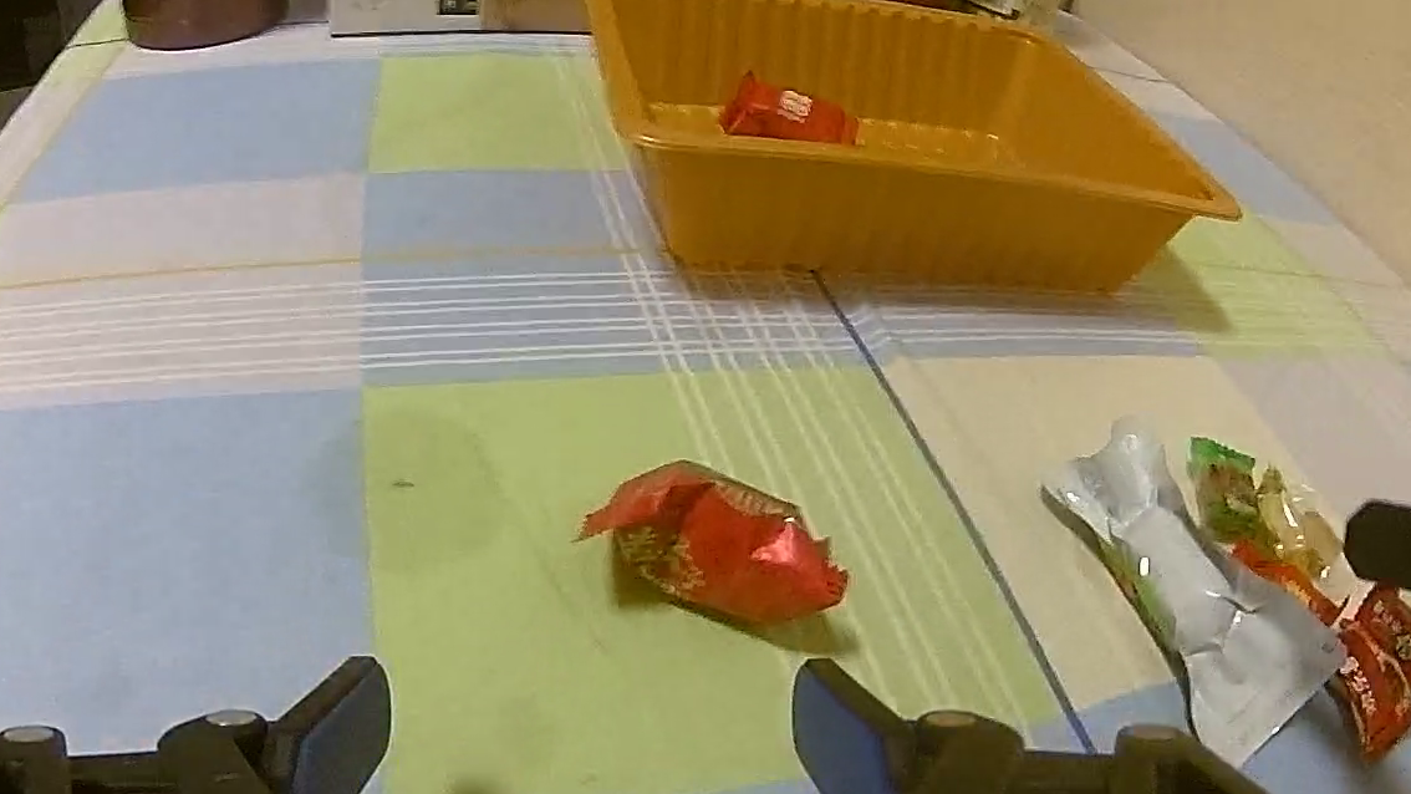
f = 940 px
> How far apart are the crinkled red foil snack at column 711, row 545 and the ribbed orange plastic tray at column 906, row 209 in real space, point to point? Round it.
About 18 cm.
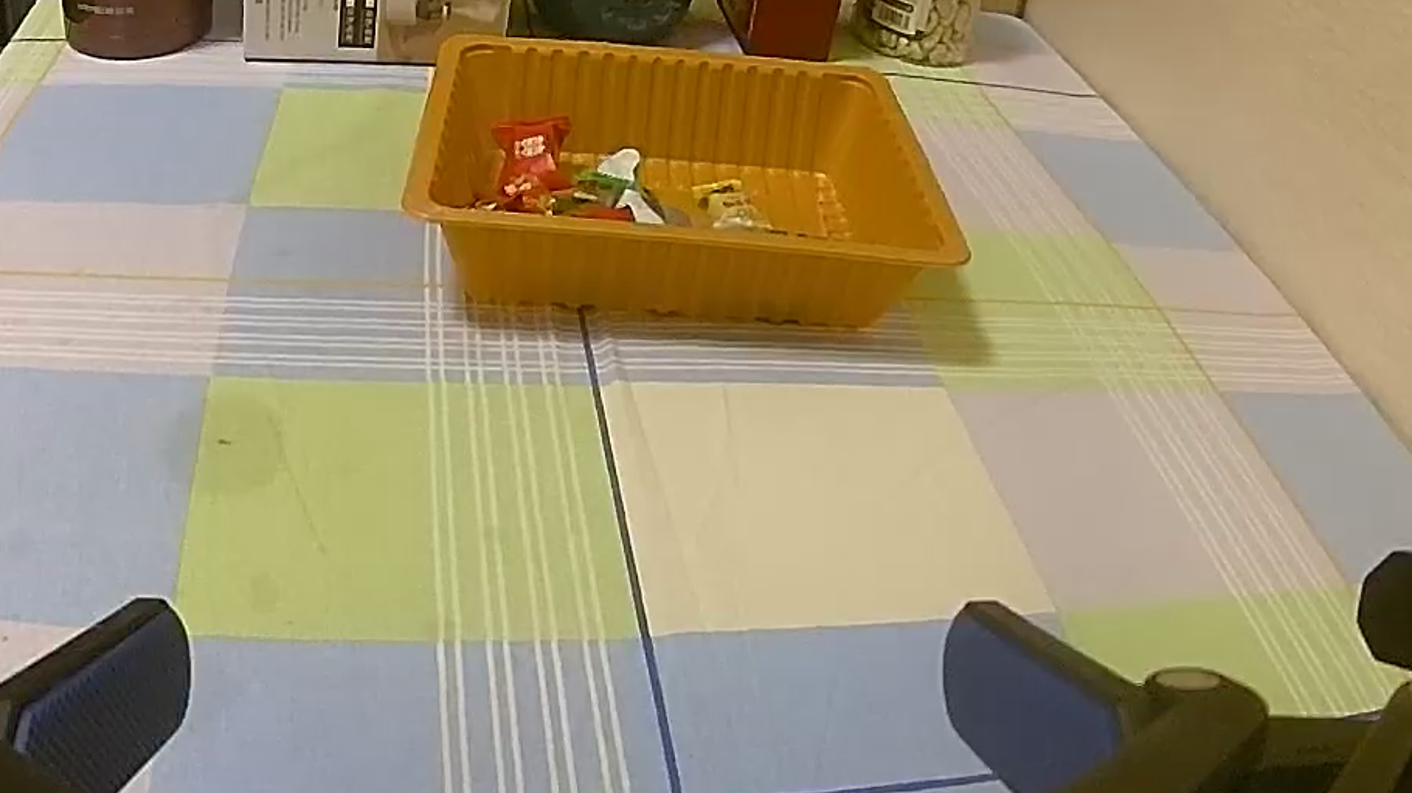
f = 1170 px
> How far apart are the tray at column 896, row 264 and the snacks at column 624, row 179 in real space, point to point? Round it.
About 17 cm.
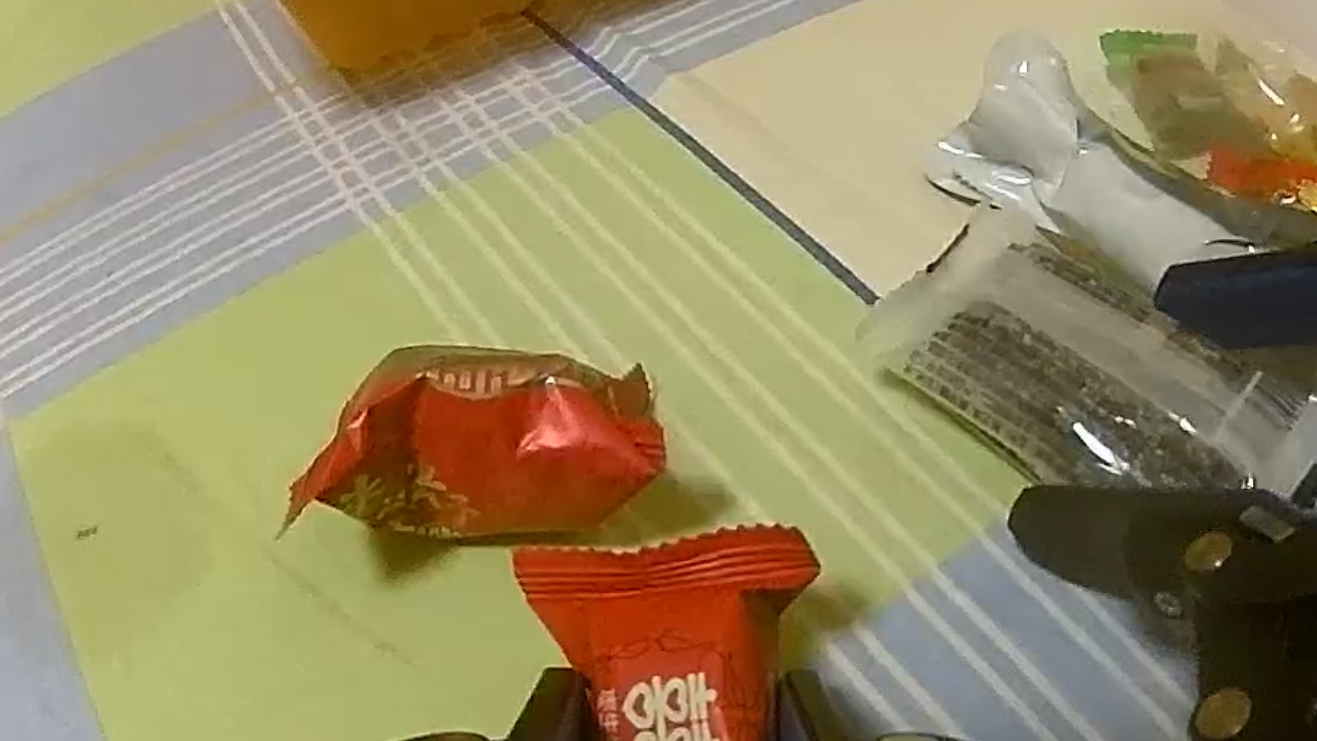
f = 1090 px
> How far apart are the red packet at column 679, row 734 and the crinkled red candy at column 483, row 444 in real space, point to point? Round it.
About 6 cm.
